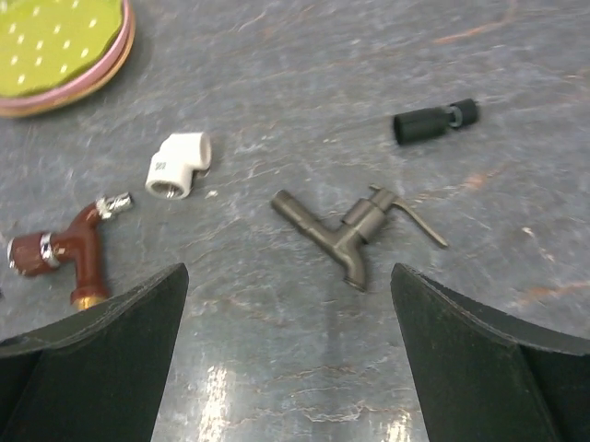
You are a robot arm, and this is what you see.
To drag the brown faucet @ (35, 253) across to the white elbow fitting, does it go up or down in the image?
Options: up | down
up
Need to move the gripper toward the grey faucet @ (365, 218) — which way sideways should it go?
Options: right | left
right
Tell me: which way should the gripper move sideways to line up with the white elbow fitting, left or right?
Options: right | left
left
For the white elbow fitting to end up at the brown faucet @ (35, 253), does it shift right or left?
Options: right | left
left
